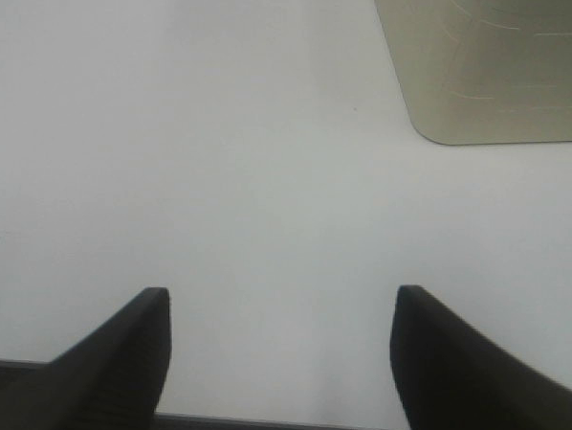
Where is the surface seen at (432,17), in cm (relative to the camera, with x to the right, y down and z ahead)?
(11.1, -14.9, 36.1)

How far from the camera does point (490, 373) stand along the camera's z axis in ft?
0.263

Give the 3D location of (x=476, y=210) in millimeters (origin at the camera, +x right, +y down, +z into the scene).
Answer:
(156, -4, 396)

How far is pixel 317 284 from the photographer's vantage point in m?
0.356

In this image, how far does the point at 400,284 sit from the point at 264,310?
4.04 inches

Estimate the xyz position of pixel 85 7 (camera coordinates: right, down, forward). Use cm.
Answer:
(-21.3, -22.1, 50.4)

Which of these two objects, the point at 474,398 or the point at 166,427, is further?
the point at 166,427

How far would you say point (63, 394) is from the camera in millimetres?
73

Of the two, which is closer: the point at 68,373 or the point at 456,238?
the point at 68,373

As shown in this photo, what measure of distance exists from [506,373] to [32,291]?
34.2 cm

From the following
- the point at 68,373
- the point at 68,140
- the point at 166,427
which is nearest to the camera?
the point at 68,373

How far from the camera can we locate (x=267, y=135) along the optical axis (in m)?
0.427

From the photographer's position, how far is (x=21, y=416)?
0.218ft

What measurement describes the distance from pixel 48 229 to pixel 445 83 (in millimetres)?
327

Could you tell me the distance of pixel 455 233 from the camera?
0.384m

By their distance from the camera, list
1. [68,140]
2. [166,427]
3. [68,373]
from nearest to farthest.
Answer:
[68,373]
[166,427]
[68,140]

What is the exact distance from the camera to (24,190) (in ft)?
1.266

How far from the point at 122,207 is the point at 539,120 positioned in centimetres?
35.0

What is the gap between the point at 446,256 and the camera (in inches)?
14.68

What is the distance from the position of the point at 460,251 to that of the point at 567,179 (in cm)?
12.8

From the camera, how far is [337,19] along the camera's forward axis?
0.513 meters

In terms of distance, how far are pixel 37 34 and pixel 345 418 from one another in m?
0.456

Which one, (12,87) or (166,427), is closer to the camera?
(166,427)
